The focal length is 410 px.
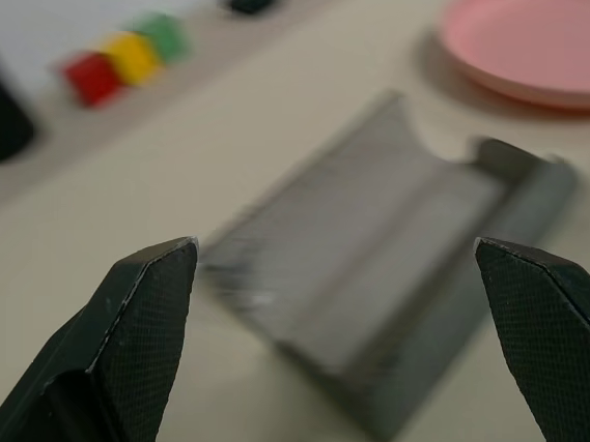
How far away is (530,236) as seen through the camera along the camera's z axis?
18.5cm

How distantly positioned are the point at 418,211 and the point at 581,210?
0.262ft

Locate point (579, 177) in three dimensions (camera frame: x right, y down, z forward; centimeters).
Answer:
(14.3, -2.2, 20.1)

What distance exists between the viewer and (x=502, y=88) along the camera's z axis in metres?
0.256

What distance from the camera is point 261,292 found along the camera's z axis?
21.6 cm

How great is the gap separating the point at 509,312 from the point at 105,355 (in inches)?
3.11

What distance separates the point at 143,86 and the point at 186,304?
416 mm

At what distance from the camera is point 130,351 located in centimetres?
6.5

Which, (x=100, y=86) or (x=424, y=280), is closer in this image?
(x=424, y=280)

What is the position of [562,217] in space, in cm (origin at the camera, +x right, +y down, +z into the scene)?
(13.5, -0.2, 20.2)

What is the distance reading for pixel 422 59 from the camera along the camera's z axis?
336mm

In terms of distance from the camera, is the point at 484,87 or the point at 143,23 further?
the point at 143,23

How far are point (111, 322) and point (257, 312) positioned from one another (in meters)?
0.150

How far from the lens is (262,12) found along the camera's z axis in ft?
1.642

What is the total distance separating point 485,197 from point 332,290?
100mm

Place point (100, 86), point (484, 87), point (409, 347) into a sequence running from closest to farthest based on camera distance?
point (409, 347) → point (484, 87) → point (100, 86)

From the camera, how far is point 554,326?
7.0 centimetres

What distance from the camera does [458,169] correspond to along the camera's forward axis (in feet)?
0.791

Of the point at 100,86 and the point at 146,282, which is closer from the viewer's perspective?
the point at 146,282

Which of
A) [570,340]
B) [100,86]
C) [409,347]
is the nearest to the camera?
[570,340]

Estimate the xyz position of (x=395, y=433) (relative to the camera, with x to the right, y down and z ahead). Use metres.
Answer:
(0.038, 0.081, 0.156)

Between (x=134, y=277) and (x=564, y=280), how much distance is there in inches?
2.93

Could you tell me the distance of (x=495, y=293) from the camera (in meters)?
0.095
